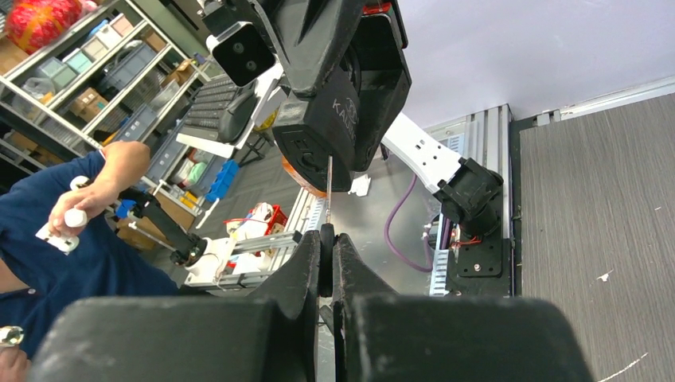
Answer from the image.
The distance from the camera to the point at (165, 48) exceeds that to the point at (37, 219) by 2979 mm.
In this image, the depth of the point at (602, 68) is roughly 638 mm.
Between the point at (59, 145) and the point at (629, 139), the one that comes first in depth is the point at (629, 139).
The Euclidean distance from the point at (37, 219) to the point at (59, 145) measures 2979 mm.
